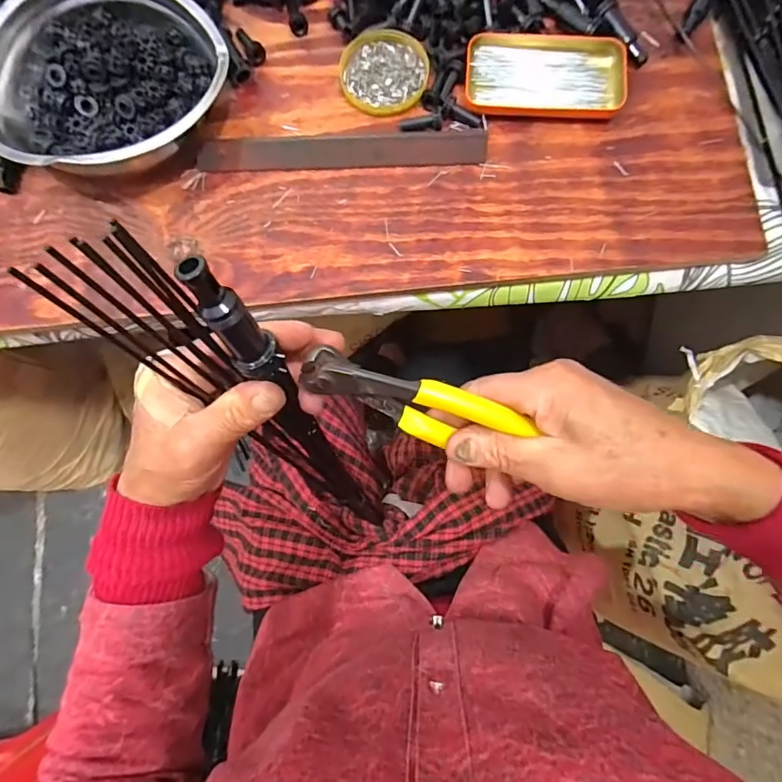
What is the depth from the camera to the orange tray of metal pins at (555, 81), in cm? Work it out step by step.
Opposite edges: (465, 73), (628, 79)
Real span parallel to the image plane ≈ 15.2 cm
Apparent span = √((628 - 465)² + (79 - 73)²) = 163 px
Focal length ≈ 480 px
Distance = focal length × real span / apparent span = 480 × 15.2 / 163 = 44.8 cm
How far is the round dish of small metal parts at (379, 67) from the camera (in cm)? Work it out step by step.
Opposite edges: (339, 72), (429, 72)
Real span parallel to the image plane ≈ 8.7 cm
Apparent span = 429 - 339 = 90 px
Distance = focal length × real span / apparent span = 480 × 8.7 / 90 = 46.4 cm
